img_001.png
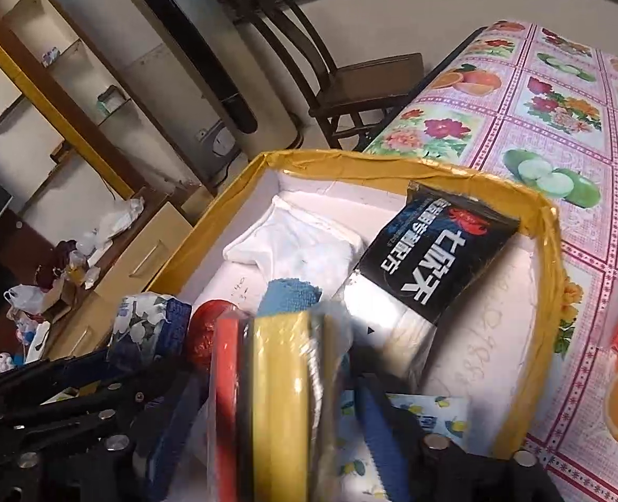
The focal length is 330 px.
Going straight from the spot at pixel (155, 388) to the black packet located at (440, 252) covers 15 centimetres.
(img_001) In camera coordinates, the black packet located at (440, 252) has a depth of 15 centimetres.
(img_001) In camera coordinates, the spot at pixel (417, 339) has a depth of 13 centimetres.
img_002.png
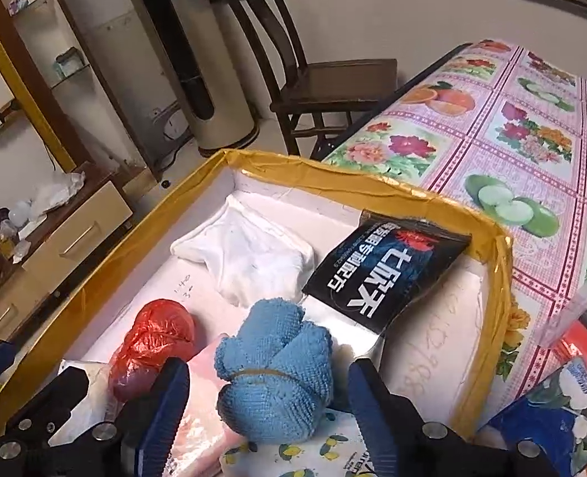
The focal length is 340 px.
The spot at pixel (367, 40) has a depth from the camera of 130 centimetres.
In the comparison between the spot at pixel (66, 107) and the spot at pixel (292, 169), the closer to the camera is the spot at pixel (292, 169).
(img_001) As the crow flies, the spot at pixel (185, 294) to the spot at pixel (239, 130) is 177 centimetres.
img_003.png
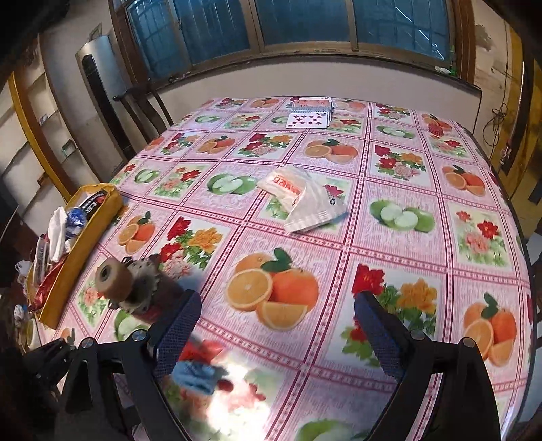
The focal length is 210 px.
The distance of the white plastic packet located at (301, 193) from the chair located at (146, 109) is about 145 centimetres.
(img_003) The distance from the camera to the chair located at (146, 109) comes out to 102 centimetres.
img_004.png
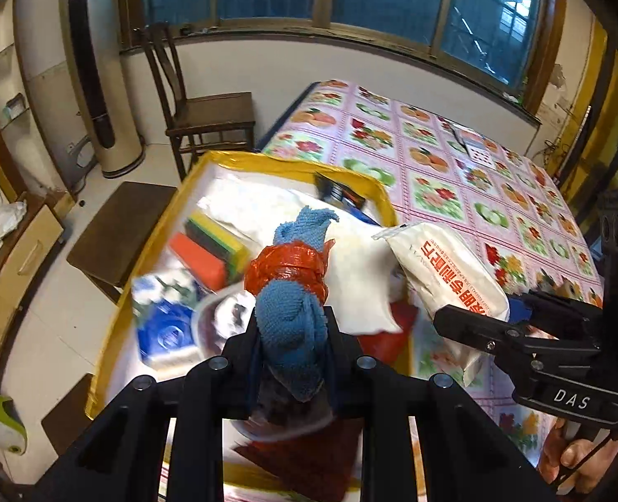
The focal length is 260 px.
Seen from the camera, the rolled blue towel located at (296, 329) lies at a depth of 9 centimetres.
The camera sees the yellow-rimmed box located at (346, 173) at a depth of 31 centimetres.
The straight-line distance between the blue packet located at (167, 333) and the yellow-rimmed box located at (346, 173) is 26 centimetres.
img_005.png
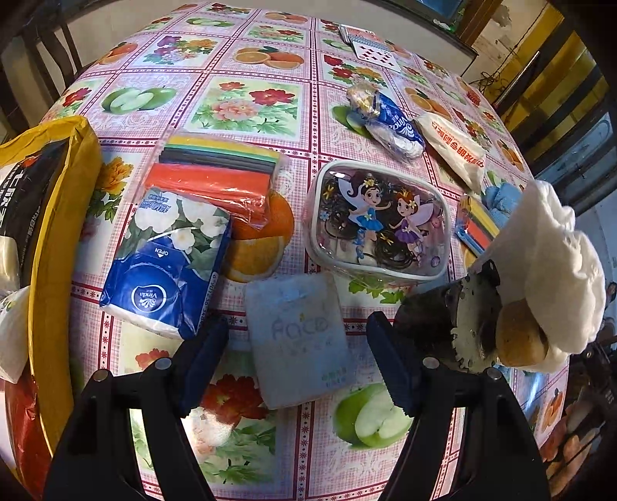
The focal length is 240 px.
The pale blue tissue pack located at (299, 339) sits 11 centimetres from the camera.
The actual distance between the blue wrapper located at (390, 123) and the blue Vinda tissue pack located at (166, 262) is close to 20 centimetres.
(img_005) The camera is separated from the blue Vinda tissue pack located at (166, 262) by 10 centimetres.
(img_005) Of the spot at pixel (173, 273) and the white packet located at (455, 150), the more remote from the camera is the white packet located at (455, 150).
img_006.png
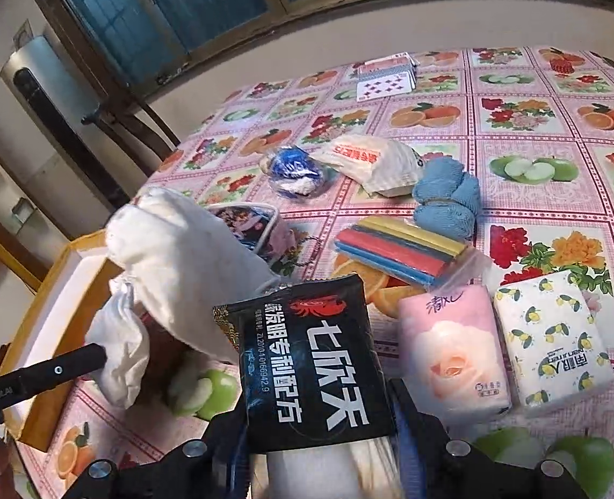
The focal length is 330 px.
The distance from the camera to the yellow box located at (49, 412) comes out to 26 centimetres.
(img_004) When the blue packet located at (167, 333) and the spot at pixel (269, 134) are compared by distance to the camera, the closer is the blue packet located at (167, 333).
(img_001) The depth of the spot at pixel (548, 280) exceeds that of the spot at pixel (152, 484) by 7 centimetres.
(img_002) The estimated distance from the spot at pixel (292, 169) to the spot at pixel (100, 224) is 149 centimetres.
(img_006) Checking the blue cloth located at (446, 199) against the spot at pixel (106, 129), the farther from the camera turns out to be the spot at pixel (106, 129).
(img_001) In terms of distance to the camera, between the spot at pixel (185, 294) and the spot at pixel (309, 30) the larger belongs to the spot at pixel (309, 30).
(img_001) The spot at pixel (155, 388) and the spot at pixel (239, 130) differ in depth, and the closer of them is the spot at pixel (155, 388).
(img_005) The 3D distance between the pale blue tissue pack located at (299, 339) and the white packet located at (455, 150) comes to 24 centimetres.
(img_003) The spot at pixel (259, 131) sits 42 centimetres from the camera.
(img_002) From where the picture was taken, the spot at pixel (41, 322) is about 133 centimetres away.
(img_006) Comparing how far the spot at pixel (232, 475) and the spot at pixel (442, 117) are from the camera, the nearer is the spot at pixel (232, 475).
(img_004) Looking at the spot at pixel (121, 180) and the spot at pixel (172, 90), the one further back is the spot at pixel (121, 180).
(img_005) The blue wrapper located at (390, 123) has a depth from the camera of 17 centimetres.
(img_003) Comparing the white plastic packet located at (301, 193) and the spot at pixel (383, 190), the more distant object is the spot at pixel (383, 190).
